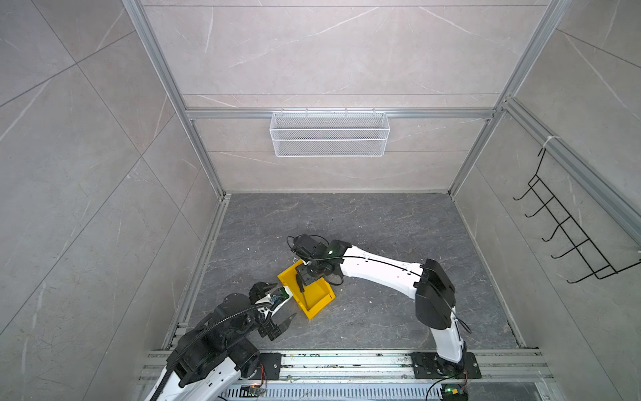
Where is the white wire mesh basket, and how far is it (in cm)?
(367, 132), 92.5 cm
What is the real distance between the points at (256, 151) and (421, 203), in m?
0.82
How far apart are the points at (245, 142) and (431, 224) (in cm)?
91.0
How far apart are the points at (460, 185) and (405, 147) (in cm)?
39.0
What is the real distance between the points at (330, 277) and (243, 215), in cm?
51.1
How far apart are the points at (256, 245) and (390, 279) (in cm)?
67.3
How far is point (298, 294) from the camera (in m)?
0.90
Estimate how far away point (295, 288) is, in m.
0.91
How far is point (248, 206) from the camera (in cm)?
118.1
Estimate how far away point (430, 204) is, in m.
1.20
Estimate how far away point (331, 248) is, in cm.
61.1
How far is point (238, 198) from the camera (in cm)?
122.3
